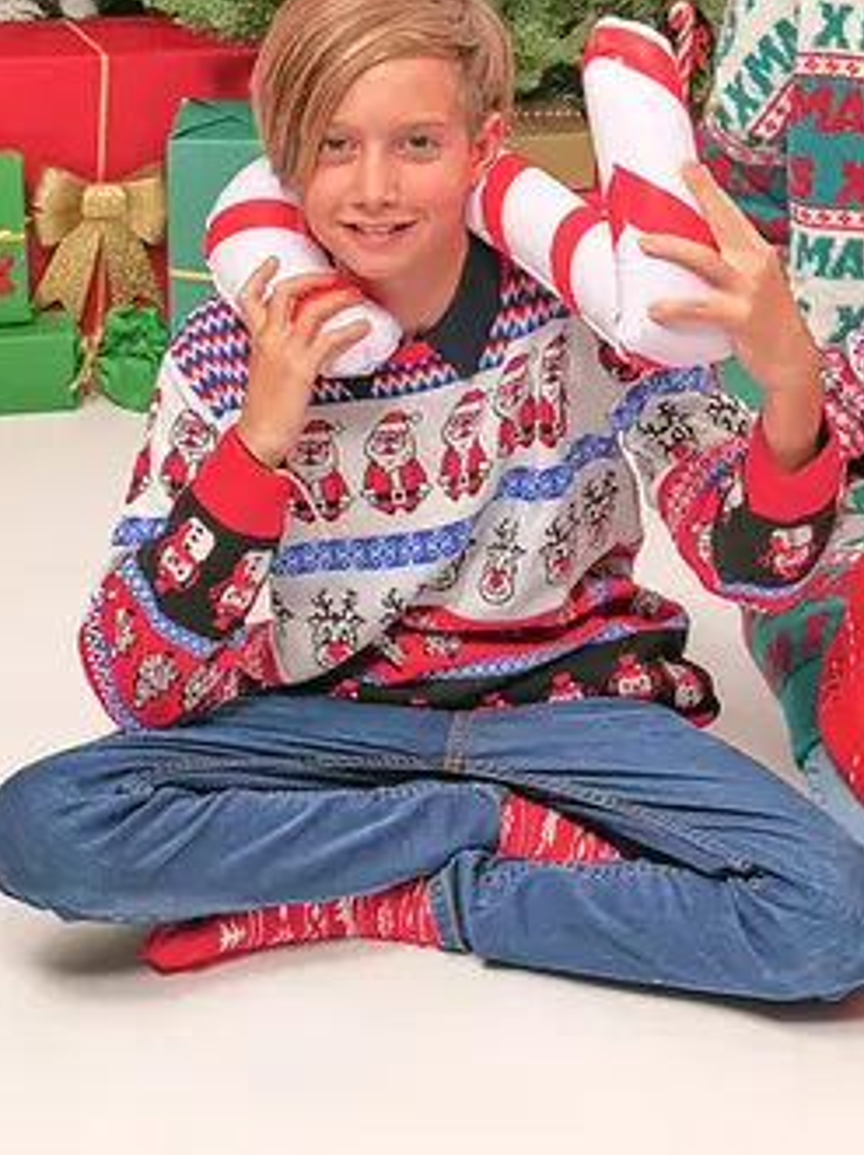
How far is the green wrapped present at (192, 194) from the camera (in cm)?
459.8
